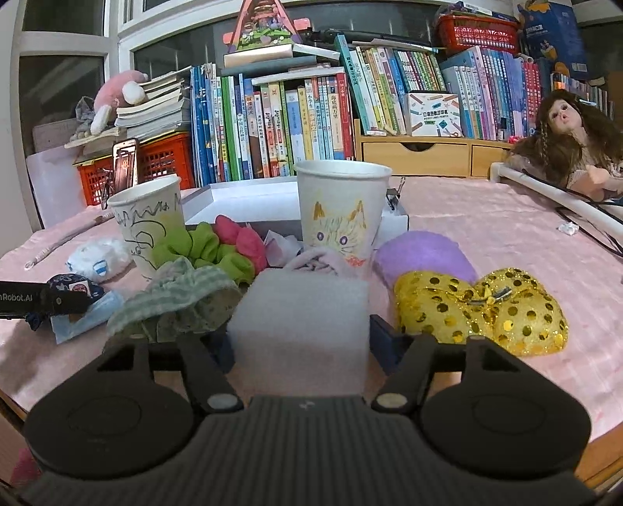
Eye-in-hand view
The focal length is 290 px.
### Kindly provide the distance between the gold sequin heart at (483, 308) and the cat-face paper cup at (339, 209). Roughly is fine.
11 cm

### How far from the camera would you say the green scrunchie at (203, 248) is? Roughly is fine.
23 cm

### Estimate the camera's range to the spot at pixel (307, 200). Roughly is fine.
20 cm

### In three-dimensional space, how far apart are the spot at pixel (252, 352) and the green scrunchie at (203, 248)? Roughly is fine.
14 cm

